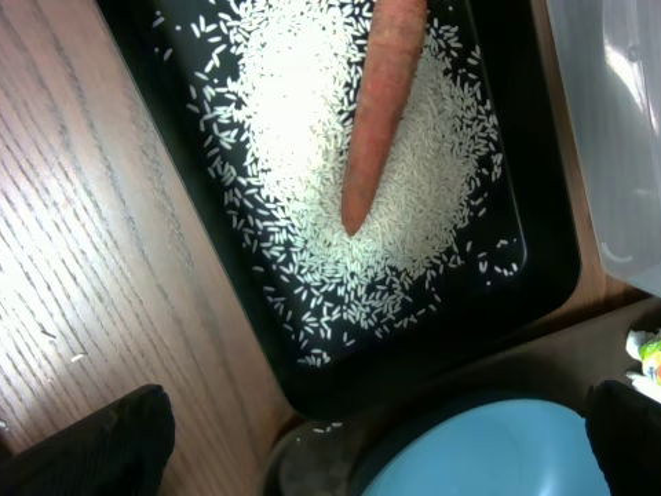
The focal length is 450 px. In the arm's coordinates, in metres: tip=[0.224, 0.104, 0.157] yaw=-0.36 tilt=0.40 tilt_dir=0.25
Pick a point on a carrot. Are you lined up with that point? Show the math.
Carrot: pixel (395, 40)
Where the gripper would land: (278, 243)
Gap right in the image ~ 0.057 m
Gap up in the image ~ 0.102 m
Image right, in the arm's axes = (cos(yaw), sin(yaw)) = (cos(-0.36), sin(-0.36)) = (0.936, -0.352)
Image up, in the arm's axes = (-sin(yaw), cos(yaw)) = (0.352, 0.936)
Move = gap right * image right + gap up * image up = 0.057 * (0.936, -0.352) + 0.102 * (0.352, 0.936) = (0.089, 0.075) m
New position = tip + move = (0.224, 0.104) + (0.089, 0.075) = (0.313, 0.179) m
Distance to move = sqrt(0.089**2 + 0.075**2) = 0.116 m
Lined up (within 0.02 m)? 0.116 >= 0.02, so no
